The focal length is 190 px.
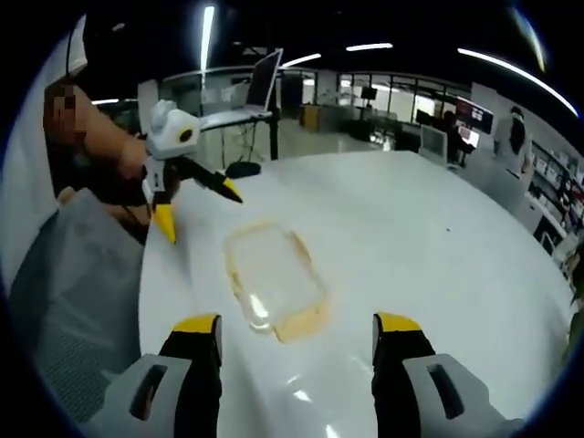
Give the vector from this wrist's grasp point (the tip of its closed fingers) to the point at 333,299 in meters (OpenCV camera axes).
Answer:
(0.036, 0.038, 0.096)

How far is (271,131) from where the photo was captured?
0.777 m

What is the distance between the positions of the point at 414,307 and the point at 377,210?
23.3cm

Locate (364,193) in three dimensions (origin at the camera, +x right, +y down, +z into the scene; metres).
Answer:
(0.170, -0.075, 0.449)

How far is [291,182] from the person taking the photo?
1.567 feet

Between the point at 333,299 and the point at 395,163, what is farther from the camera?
the point at 395,163

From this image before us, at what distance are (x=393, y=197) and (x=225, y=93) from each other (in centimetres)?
540.8

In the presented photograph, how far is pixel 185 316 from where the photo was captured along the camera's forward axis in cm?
19.1

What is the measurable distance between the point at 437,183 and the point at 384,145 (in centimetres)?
380.0

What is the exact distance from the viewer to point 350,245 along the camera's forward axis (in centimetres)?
30.2

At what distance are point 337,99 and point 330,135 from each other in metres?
1.346

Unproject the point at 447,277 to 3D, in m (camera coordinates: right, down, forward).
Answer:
(0.255, 0.089, 0.240)

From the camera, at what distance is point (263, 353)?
0.167 m

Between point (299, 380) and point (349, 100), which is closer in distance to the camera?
point (299, 380)

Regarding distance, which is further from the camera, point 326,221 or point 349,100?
point 349,100

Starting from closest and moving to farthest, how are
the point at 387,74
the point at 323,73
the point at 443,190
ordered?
the point at 443,190 → the point at 387,74 → the point at 323,73

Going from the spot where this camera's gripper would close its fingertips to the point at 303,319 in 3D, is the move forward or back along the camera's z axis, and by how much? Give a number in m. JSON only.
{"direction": "forward", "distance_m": 0.074}

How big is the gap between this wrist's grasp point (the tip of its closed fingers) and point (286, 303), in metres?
0.102

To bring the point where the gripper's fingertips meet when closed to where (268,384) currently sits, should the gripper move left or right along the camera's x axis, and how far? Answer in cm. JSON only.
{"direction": "left", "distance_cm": 3.7}

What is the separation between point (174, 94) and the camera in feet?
11.194

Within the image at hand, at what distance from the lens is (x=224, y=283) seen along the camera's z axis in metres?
0.237

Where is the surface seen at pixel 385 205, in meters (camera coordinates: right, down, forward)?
(0.207, -0.043, 0.408)

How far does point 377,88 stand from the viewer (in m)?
3.582

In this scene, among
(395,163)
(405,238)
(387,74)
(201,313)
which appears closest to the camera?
(201,313)

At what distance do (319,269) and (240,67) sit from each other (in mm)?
5742

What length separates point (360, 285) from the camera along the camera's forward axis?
0.241 meters

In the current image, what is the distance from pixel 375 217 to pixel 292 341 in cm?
28.6
